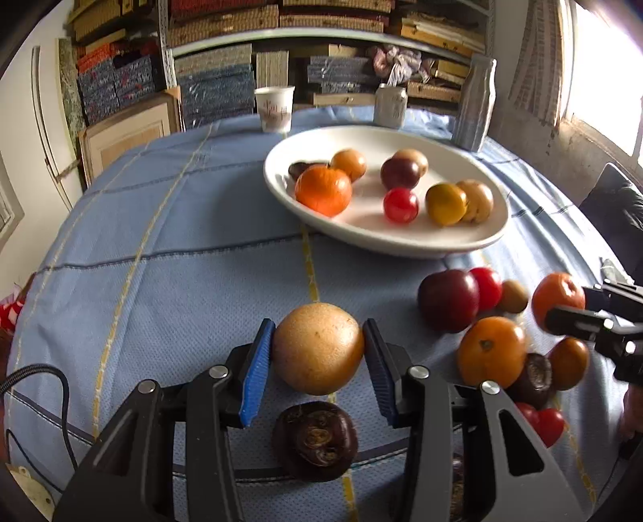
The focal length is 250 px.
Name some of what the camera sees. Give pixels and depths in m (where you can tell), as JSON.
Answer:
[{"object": "white bowl", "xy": [462, 245], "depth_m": 0.144}, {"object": "shelves", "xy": [462, 49]}, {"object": "tan fruit", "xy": [318, 347], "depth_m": 0.100}]

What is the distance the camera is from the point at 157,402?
0.187 ft

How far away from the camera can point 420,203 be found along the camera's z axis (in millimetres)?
231

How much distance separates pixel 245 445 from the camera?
0.098 m

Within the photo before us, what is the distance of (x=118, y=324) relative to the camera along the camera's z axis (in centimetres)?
14.0

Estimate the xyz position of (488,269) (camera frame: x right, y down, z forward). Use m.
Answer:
(0.120, 0.003, 0.144)

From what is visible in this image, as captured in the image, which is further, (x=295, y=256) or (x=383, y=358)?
(x=295, y=256)

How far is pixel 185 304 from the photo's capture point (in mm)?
156

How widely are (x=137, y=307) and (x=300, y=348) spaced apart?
14.0 cm

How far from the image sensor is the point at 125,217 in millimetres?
230

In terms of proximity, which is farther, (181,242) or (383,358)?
(181,242)

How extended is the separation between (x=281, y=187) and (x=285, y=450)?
0.624 ft

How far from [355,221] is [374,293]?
6.8cm

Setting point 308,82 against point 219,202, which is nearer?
point 219,202

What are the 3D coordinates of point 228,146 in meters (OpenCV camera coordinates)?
(-0.149, -0.196, 0.359)

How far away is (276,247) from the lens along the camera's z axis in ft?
0.637

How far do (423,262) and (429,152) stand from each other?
20.1 cm

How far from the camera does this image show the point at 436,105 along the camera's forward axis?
1.101m
